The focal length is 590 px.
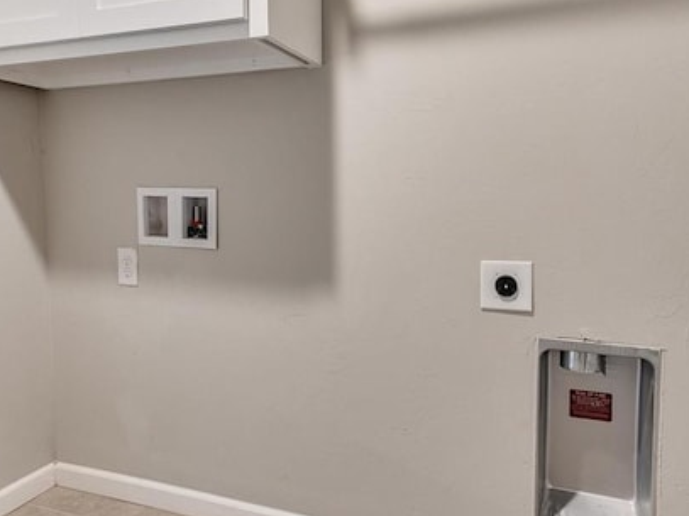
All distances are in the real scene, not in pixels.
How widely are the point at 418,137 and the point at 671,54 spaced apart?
0.57m

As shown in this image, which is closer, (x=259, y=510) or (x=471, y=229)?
(x=471, y=229)

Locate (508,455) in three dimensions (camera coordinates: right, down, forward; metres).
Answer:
(0.41, 0.50, 1.54)

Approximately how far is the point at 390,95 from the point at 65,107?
3.62ft

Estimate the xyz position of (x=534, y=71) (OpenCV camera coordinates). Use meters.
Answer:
(0.44, -0.44, 1.41)

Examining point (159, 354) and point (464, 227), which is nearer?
point (464, 227)

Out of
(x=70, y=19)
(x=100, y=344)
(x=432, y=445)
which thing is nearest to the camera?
(x=70, y=19)

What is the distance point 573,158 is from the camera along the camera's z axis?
1.41 m

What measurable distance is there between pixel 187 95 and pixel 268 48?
17.6 inches

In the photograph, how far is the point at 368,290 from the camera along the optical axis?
1.60m

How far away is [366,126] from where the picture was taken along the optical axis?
1.55 meters

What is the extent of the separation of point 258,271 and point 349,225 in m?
0.31

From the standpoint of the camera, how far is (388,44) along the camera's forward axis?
151 cm

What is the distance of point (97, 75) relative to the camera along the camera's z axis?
5.46 feet

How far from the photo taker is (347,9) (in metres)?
1.52

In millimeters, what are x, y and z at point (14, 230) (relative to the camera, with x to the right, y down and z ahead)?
(-1072, -88, 1810)

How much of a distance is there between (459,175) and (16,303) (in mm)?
1447

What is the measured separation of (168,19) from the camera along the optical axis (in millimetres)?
1267

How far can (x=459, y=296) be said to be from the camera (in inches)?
60.2

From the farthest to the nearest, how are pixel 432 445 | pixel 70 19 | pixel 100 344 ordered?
pixel 100 344 > pixel 432 445 > pixel 70 19

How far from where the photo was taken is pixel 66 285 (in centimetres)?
194

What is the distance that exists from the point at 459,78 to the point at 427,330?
0.65 m
